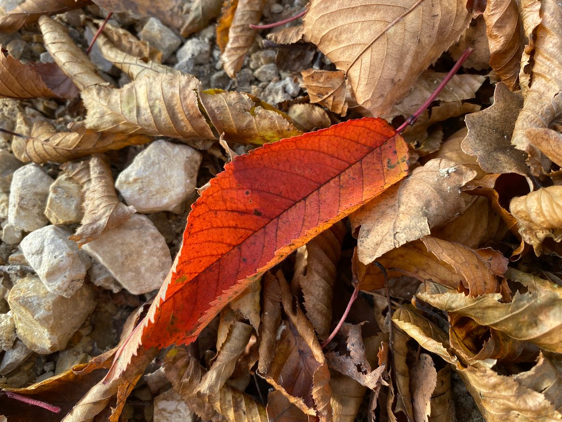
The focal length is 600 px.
length the red leaf at (x=265, y=222) please
[cm] Number only.
Answer:
10.3
Width of the curled dry leaf at (x=73, y=143) please. [cm] Number only.
Answer:
1.1
From this photo, how wide is the white rock at (x=134, y=254)? [cm] Number only.
Answer:
2.1
closer one? the curled dry leaf at (x=73, y=143) / the brown leaf with holes at (x=412, y=210)
Answer:
brown leaf with holes
